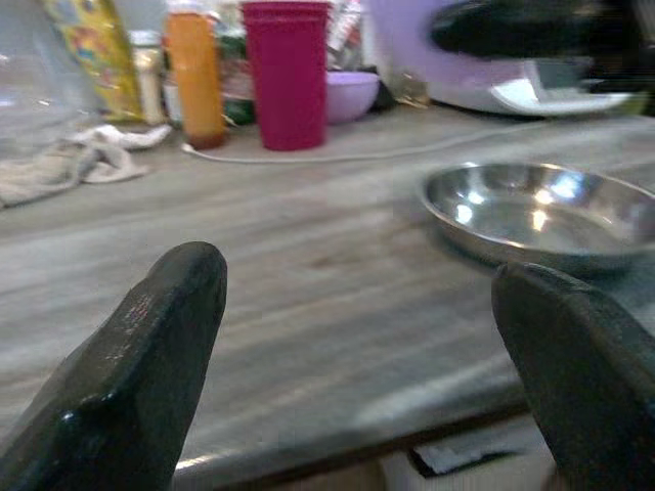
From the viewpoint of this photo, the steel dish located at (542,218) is 29.8 centimeters away.
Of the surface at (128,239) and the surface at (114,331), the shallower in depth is the surface at (114,331).
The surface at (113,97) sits 61.0 centimeters from the camera.
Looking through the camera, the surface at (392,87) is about 76.8 centimeters away.
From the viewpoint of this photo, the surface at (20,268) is 27.2 centimeters away.
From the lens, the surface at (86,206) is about 36.7 centimeters away.
